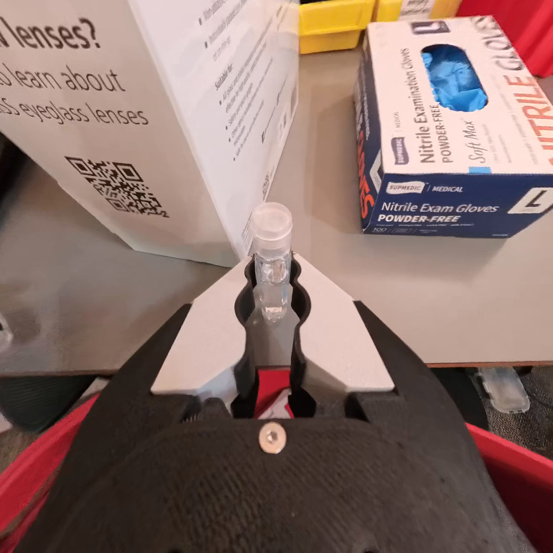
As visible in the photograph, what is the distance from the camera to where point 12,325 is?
0.179 meters

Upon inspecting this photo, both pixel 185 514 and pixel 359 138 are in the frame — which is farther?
pixel 359 138

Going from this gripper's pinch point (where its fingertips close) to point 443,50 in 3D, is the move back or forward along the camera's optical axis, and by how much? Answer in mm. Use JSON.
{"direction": "forward", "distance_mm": 47}

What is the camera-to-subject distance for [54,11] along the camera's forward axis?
0.063 metres

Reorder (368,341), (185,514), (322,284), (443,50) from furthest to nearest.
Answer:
(443,50), (322,284), (368,341), (185,514)

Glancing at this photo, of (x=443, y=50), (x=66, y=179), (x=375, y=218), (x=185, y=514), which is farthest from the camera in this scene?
(x=443, y=50)

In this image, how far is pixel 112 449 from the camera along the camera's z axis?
0.170ft

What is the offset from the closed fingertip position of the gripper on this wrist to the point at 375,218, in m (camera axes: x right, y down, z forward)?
(0.075, -0.030, 0.019)

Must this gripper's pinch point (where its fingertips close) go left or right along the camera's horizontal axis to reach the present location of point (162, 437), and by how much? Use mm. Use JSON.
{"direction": "left", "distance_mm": 23}

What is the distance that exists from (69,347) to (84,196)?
0.357 ft

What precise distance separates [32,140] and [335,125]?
26.0cm

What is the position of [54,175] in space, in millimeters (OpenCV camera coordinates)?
(-123, -56, 128)

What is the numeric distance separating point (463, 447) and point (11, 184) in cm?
40.8

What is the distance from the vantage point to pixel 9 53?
2.95 inches

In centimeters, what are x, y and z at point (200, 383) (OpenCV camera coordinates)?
(-2.1, 3.0, 6.5)

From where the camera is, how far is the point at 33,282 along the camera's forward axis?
7.69 inches

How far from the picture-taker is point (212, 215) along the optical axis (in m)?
0.130

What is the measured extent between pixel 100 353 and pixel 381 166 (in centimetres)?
23.1

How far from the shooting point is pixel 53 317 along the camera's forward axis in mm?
180

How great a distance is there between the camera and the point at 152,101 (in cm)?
7.9

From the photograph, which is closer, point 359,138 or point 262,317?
point 262,317

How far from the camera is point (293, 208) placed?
21.2 centimetres

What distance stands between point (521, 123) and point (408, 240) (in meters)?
0.094

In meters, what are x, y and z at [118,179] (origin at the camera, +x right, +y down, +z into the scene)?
(-0.081, -0.050, 0.119)

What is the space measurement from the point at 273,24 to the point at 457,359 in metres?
0.241

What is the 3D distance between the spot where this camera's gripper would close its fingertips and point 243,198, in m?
0.044
